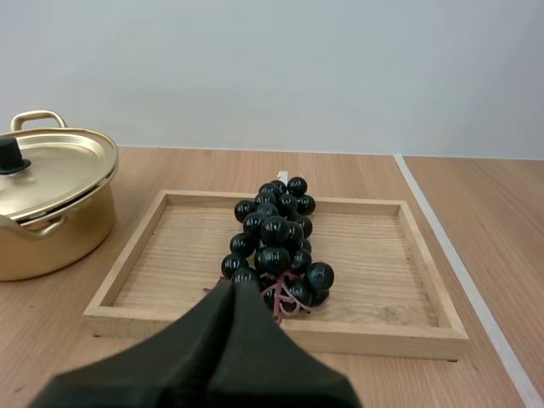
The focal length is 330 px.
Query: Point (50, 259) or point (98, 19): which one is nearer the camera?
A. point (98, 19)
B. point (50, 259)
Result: B. point (50, 259)
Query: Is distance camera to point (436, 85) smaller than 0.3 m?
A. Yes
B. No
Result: B. No
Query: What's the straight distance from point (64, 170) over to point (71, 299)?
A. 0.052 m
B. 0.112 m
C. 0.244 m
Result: B. 0.112 m
